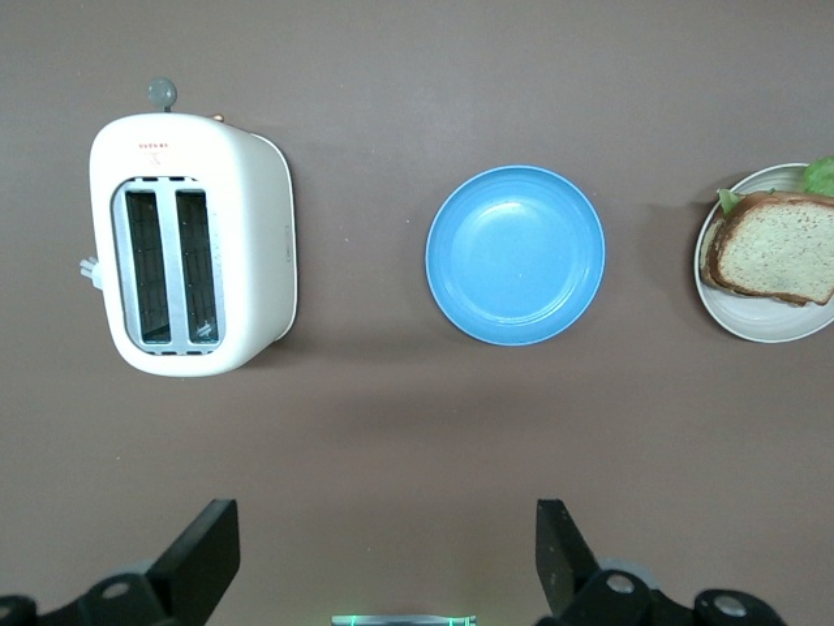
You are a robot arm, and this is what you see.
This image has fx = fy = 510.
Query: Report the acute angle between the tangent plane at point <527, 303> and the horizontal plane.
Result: 2 deg
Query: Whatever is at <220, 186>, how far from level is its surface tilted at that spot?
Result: 7 deg
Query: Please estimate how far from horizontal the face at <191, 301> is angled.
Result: 83 deg
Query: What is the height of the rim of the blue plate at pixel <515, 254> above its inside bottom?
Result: 1.7 cm
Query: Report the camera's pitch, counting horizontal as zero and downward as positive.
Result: 79 deg
